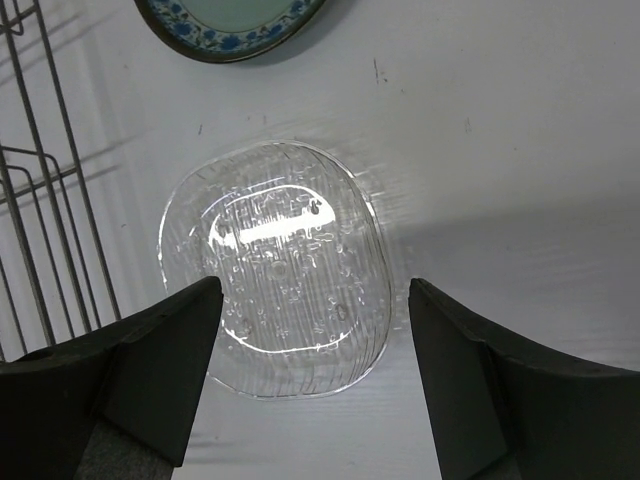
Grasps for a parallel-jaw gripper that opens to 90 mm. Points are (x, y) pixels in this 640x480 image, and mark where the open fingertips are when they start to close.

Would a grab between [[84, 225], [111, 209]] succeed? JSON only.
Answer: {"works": true}

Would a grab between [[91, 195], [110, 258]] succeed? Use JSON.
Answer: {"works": false, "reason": "finger_hits_object"}

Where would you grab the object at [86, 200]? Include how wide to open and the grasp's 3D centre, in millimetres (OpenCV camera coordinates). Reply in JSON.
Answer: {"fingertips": [[82, 208], [101, 195]], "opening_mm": 23, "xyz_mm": [-172, -26, 283]}

